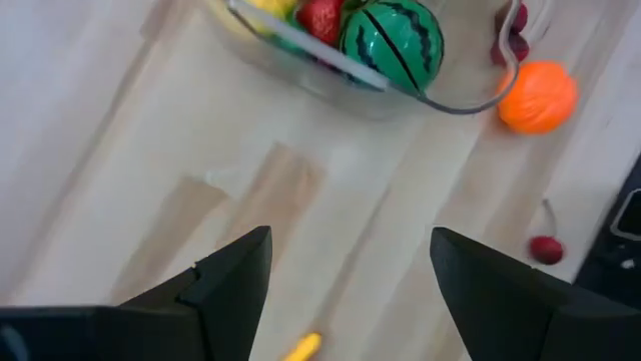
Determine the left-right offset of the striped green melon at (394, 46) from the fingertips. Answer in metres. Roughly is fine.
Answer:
right 0.03 m
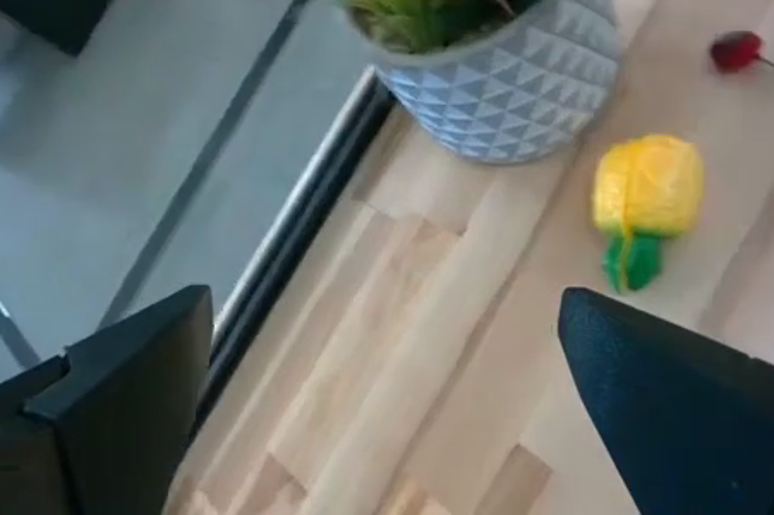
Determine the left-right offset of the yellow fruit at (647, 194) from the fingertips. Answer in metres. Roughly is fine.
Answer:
right 0.14 m
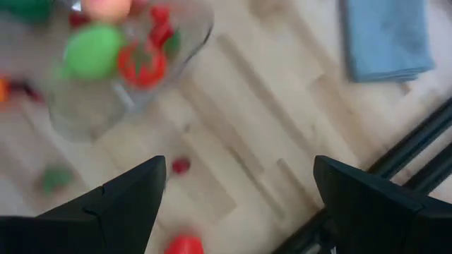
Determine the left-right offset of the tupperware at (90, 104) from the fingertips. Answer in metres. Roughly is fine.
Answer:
left 0.18 m
